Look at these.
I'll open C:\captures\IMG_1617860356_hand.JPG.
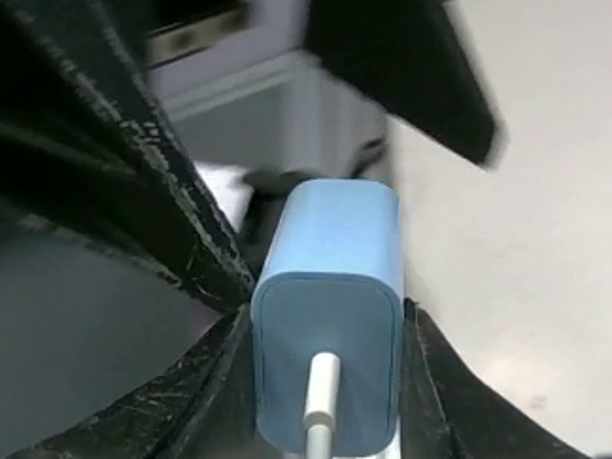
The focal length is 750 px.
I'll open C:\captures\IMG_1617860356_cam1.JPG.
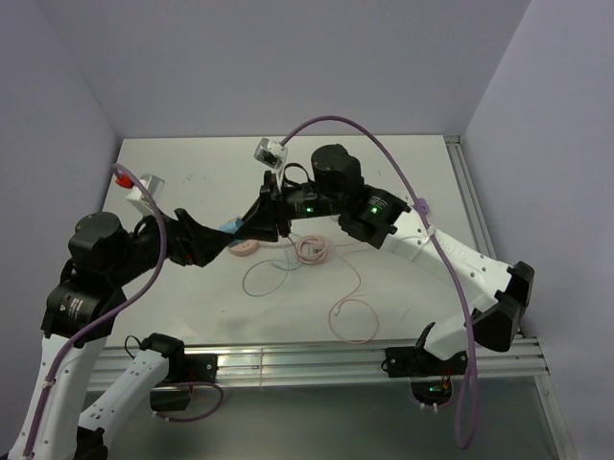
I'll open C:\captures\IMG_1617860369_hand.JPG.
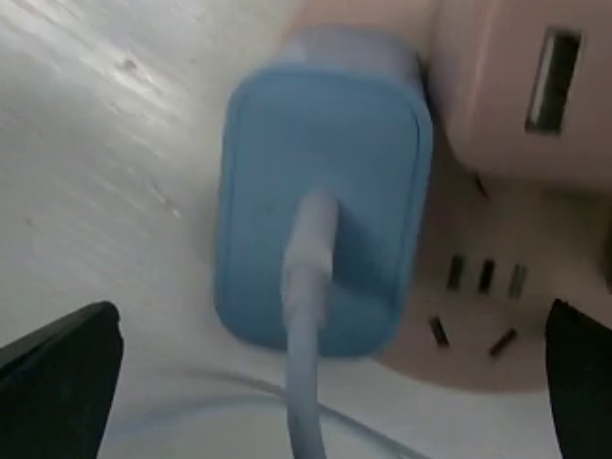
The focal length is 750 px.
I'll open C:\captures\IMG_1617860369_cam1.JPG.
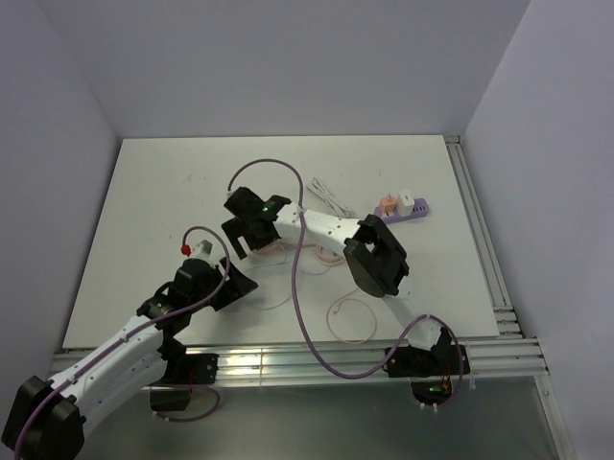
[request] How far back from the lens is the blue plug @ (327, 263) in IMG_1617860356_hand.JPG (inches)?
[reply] 5.2 inches
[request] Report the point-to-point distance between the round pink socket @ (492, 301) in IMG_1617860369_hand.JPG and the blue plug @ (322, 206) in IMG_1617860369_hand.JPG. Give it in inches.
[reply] 2.6 inches
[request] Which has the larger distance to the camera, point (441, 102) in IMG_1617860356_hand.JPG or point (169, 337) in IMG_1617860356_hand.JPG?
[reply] Point (169, 337) in IMG_1617860356_hand.JPG
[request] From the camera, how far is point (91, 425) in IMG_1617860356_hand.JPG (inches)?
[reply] 3.5 inches
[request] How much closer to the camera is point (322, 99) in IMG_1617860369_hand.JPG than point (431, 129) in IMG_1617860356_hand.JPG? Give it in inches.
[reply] 4.6 inches
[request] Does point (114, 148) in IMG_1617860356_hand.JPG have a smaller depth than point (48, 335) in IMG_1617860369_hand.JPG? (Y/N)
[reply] N
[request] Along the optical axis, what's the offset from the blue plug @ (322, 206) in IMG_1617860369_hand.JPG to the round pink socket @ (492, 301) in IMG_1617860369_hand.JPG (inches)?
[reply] 2.0 inches
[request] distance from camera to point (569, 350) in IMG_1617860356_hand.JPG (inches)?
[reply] 19.2 inches
